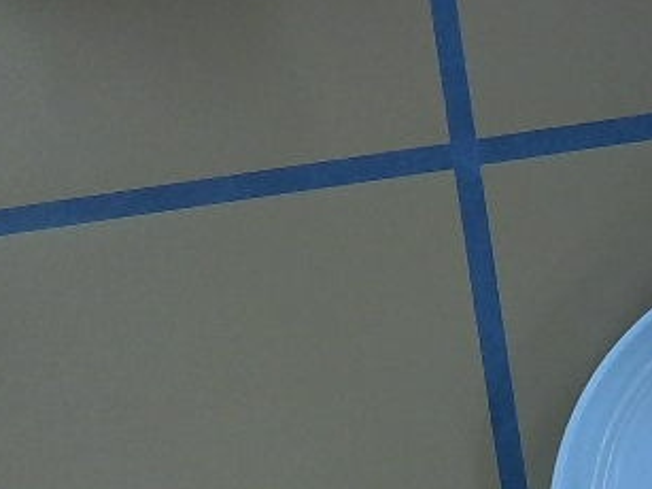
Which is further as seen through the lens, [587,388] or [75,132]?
[75,132]

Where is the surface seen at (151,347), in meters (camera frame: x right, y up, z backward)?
(-0.065, -0.039, -0.383)

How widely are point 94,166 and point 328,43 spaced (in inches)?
3.92

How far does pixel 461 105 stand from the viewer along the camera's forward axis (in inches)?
14.76

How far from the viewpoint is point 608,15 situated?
0.37 m

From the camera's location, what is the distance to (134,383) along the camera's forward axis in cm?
38.3

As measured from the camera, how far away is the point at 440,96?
37.6cm

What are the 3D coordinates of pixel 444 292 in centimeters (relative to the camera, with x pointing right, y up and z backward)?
(4.5, -1.8, -37.2)

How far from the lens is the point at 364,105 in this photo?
379mm

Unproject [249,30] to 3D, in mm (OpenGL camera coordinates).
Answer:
(-28, 80, -386)

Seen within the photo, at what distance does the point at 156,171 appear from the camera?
0.39m

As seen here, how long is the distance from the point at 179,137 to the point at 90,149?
0.111ft

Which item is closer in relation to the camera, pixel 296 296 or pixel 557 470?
pixel 557 470

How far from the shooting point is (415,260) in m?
0.37

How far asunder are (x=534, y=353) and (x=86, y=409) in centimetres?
17.1

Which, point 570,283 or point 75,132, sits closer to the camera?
point 570,283

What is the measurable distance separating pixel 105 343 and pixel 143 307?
2.0 cm

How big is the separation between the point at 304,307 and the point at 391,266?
36 mm

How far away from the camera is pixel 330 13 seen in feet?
1.26

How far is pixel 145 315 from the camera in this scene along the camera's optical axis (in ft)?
1.26

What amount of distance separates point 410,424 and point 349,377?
1.16 inches
